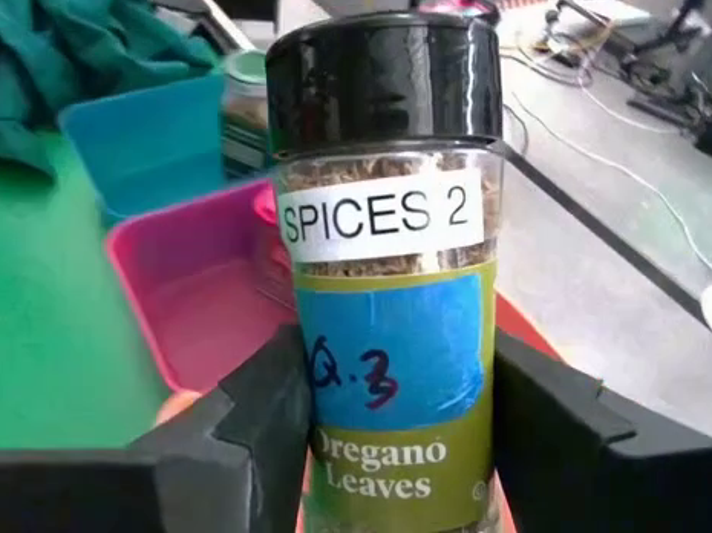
> Can you estimate how wide the black lid actually is, in centimeters?
1.9 centimeters
> In this picture, how far from the camera is the teal cloth, in centimeters?
42.9 centimeters
> Report the longest visible dimension of the black lid. In centimeters, please.
4.0 centimeters
> Where along the depth axis is the blue bin, counting from the camera, in centimeters?
40.5 centimeters
